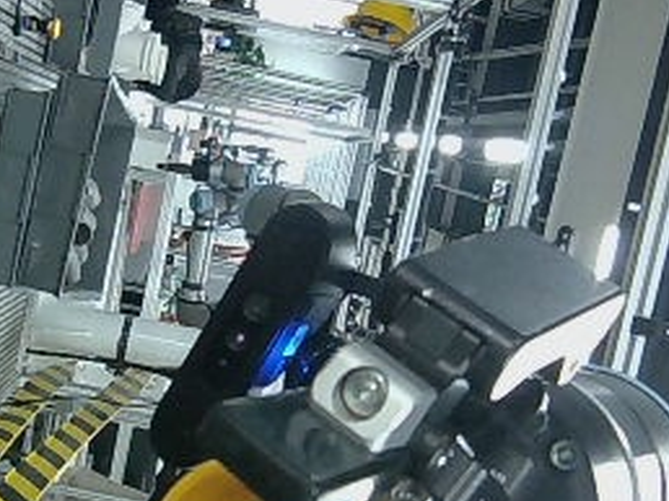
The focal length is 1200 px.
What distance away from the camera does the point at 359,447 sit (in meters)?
0.202

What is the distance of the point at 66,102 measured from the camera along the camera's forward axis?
2108 millimetres

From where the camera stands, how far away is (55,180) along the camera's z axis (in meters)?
2.105

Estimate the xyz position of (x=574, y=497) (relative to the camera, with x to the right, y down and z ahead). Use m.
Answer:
(0.055, 0.057, 0.286)

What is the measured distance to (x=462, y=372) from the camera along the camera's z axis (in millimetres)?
223

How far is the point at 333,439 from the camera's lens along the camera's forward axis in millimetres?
201

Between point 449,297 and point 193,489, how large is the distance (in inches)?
2.46

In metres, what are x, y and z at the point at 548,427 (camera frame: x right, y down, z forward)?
(0.050, 0.042, 0.290)

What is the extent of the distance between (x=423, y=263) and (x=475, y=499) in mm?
49

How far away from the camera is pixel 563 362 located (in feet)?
0.822

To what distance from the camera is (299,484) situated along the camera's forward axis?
0.621 feet

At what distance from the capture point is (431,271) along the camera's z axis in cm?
22.8

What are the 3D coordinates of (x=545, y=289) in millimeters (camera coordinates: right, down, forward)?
(41, 8, 243)

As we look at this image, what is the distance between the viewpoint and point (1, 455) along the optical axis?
90.74 inches
